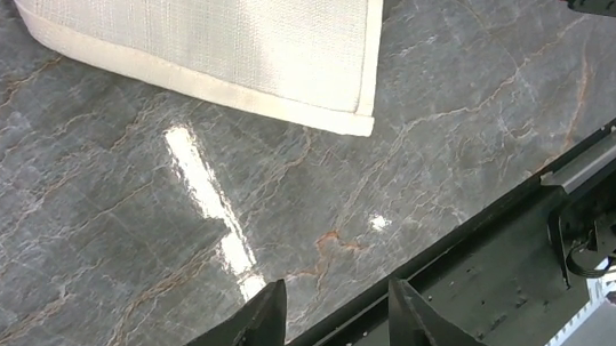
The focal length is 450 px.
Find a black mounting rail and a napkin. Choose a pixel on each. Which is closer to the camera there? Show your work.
Black mounting rail: pixel (505, 235), depth ≈ 31.3 cm
Napkin: pixel (232, 29), depth ≈ 19.3 cm
Depths: 19.3 < 31.3
Answer: napkin
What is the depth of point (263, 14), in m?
0.199
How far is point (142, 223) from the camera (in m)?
0.185
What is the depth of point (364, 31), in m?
0.229
